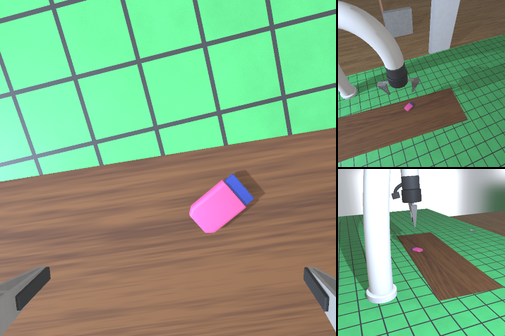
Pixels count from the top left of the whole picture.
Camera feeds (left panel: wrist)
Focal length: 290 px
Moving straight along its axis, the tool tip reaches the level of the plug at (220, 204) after 12cm.
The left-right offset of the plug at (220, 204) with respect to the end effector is 3cm to the right.
